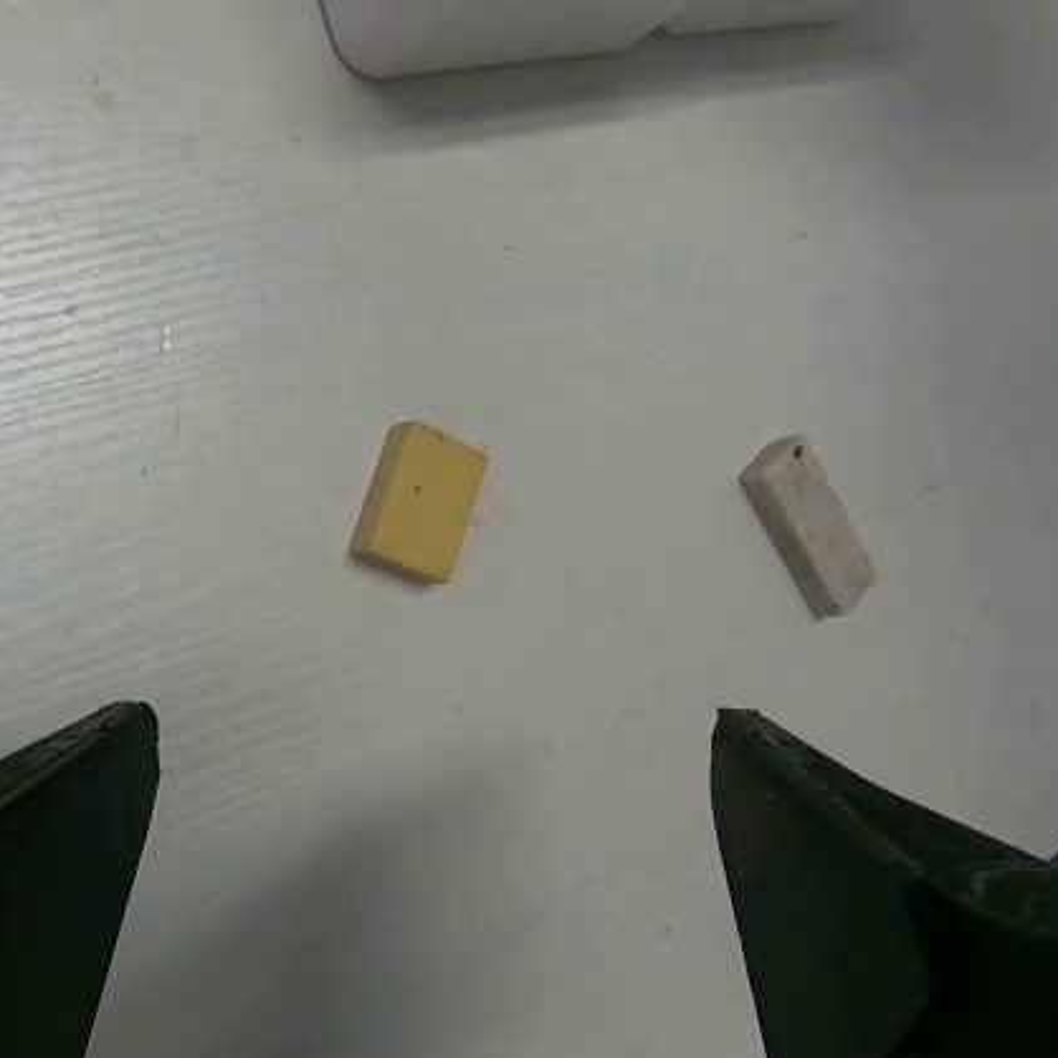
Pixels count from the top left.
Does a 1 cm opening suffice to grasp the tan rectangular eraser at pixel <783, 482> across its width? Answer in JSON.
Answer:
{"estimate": false}
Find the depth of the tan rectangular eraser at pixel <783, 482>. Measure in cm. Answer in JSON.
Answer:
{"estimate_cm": 28.5}
